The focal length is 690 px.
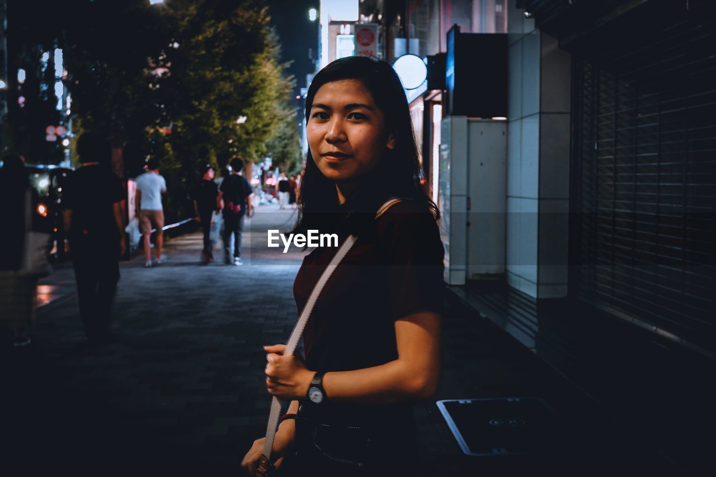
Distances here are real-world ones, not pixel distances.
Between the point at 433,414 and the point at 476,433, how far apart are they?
19.3 inches

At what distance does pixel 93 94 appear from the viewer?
19.7 metres

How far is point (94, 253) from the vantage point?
682 centimetres

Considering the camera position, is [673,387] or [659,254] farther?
[659,254]

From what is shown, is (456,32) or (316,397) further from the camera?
(456,32)

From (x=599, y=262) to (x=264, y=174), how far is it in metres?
70.7

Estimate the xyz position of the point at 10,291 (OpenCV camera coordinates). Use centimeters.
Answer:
(-222, 34, 444)

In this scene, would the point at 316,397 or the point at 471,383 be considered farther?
the point at 471,383

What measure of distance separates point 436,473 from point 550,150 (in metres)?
6.15

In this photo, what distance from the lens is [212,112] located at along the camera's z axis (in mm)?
27312

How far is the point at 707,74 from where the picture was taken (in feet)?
19.5

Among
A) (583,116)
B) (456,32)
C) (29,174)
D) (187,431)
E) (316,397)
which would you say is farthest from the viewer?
(29,174)

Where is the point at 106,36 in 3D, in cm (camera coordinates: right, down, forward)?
(-669, -538, 1842)

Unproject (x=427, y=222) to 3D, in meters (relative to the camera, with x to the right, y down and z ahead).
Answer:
(0.16, -0.04, 1.56)

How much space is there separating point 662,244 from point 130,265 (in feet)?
34.5

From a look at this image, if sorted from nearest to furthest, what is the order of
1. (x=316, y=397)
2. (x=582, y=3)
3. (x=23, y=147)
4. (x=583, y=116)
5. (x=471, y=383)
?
(x=316, y=397)
(x=471, y=383)
(x=582, y=3)
(x=583, y=116)
(x=23, y=147)

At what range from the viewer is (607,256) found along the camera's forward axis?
8.12 meters

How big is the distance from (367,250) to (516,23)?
32.3 feet

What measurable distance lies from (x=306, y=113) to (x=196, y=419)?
3427mm

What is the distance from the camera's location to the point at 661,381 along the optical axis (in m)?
5.47

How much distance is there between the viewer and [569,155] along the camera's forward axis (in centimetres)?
913

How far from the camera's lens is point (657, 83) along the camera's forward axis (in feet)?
22.4

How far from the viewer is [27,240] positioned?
446 cm
